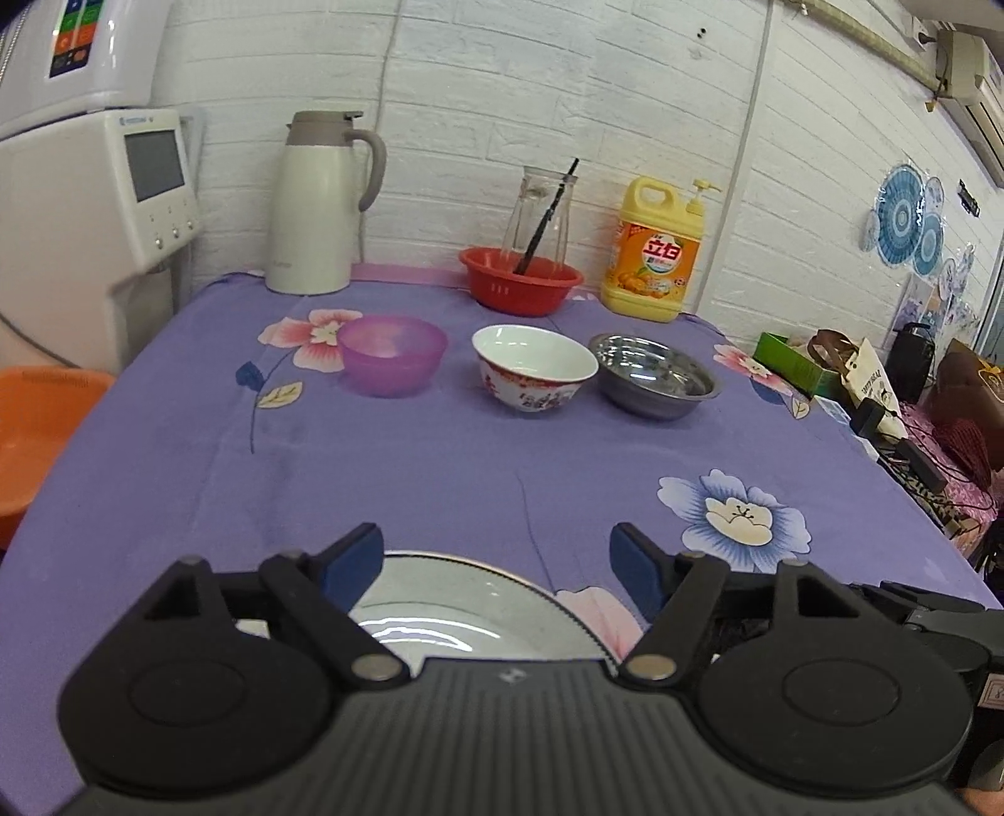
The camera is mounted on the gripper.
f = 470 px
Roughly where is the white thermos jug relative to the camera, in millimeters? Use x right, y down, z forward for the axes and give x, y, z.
(-257, -274, 523)
